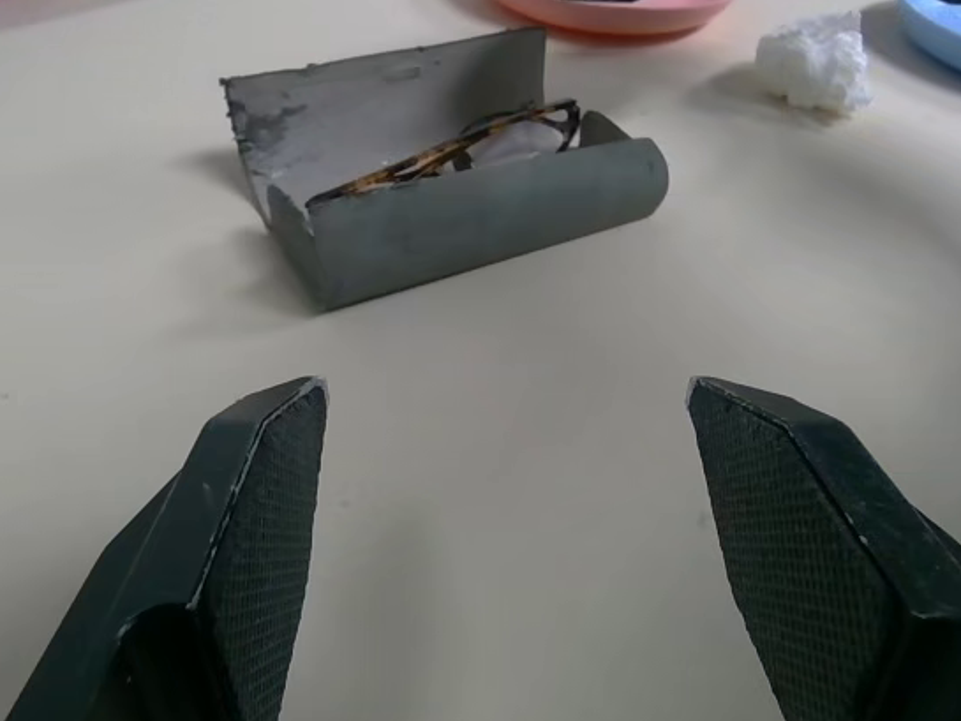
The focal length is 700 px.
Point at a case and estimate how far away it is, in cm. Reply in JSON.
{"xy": [462, 238], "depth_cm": 26.0}
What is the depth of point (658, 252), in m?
0.280
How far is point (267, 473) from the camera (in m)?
0.076
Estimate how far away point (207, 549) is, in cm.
6.2
